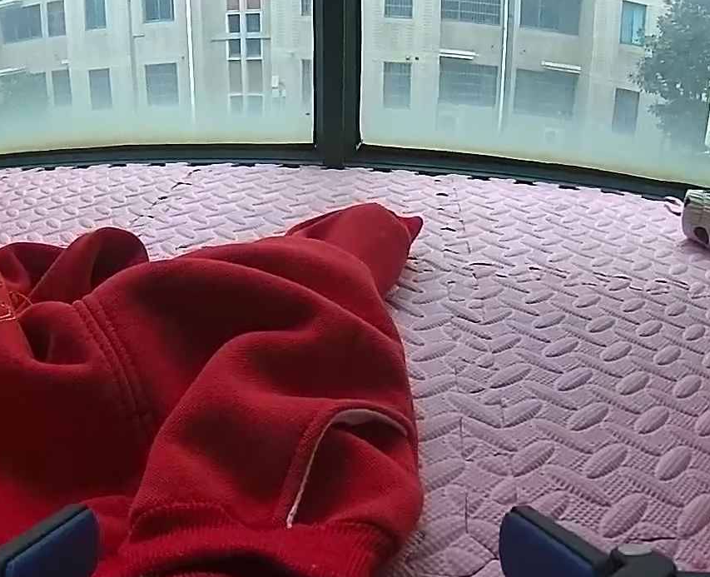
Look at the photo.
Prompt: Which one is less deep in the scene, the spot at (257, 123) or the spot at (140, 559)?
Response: That's the spot at (140, 559).

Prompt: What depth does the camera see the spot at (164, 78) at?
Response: I'd say 773 mm.

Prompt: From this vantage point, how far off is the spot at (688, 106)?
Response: Around 713 mm.

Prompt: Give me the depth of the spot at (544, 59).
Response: The camera is 716 mm from the spot at (544, 59).

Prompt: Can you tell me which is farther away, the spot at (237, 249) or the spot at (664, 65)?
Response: The farther one is the spot at (664, 65).

